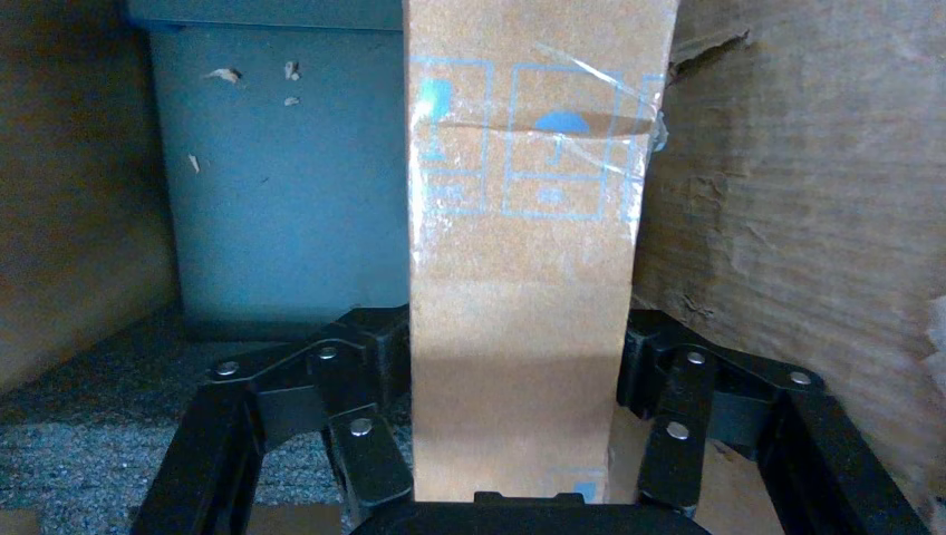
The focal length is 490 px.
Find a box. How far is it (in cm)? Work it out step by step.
Position in the image: (525, 280)
Opposite edges: (411, 250), (634, 250)
Apparent size = 634 - 411 = 223 px
Real size ≈ 5.3 cm
Distance from the camera = focal length * real size / apparent size = 490 * 5.3 / 223 = 11.6 cm
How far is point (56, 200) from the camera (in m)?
0.240
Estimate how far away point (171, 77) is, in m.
0.253
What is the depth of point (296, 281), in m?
0.291
